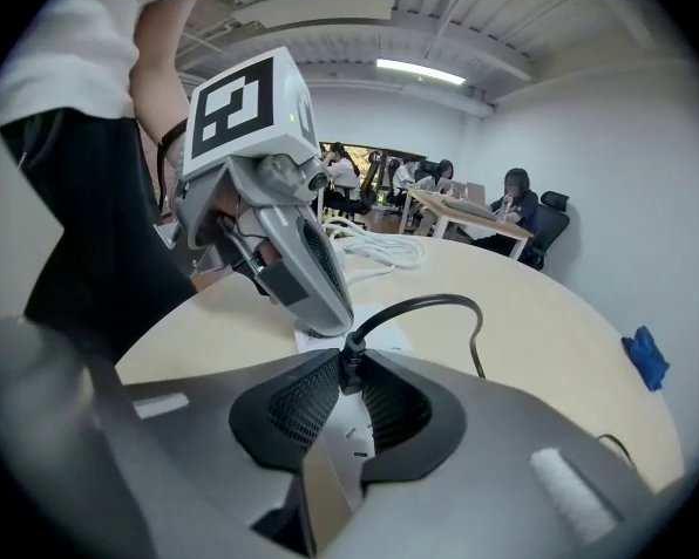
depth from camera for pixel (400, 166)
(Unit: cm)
approximately 248.7 cm

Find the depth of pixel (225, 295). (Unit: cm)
approximately 19.6 cm

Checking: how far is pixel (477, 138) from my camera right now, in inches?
approximately 73.3 in

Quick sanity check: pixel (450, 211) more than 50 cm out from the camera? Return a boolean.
true

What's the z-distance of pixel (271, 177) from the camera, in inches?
approximately 3.3 in

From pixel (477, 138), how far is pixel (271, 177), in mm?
approximately 3422 mm

